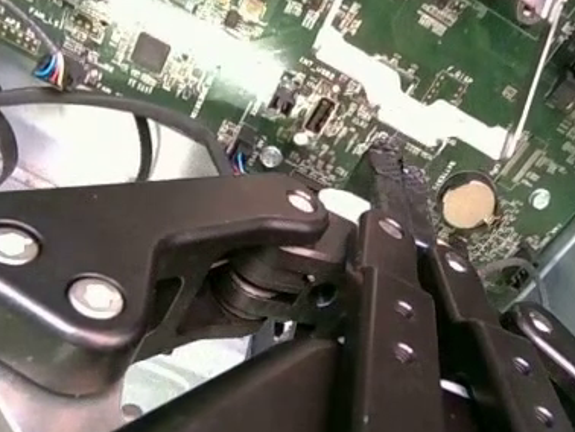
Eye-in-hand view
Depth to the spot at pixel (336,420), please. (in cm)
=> 7.1 cm.
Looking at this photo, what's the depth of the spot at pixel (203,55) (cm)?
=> 20.5 cm.
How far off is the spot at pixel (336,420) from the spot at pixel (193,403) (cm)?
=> 1.7 cm.
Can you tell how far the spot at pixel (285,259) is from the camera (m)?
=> 0.109 m.
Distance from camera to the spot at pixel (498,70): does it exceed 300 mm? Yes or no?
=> No.
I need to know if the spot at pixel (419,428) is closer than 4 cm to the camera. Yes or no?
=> No.
